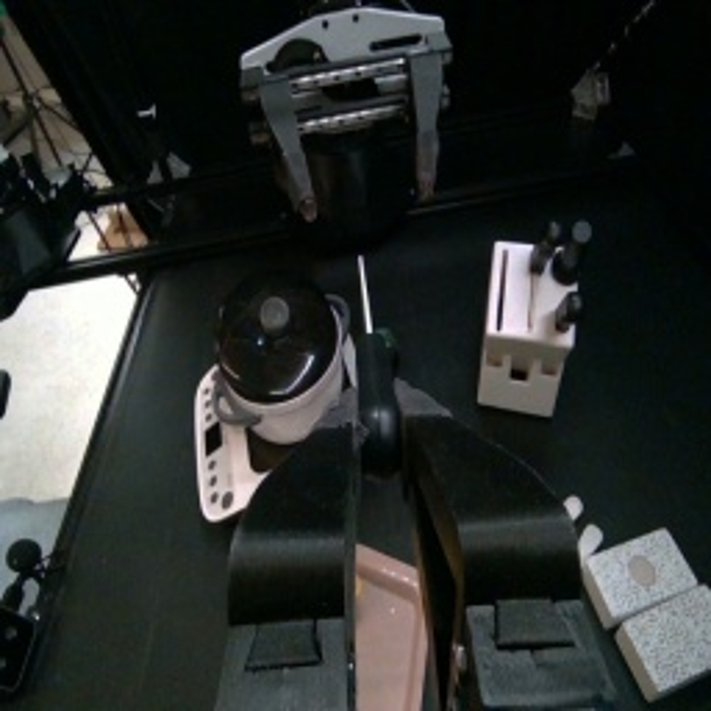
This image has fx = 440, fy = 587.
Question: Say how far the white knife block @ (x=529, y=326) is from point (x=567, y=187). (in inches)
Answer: 12.7 in.

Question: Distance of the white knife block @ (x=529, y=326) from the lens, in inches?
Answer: 14.6 in.

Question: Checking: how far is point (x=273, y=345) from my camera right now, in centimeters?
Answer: 39.5 cm.

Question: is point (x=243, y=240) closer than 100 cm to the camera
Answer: Yes.

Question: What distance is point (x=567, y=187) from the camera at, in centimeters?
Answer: 60.7 cm.

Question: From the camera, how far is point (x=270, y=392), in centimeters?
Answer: 38.3 cm.

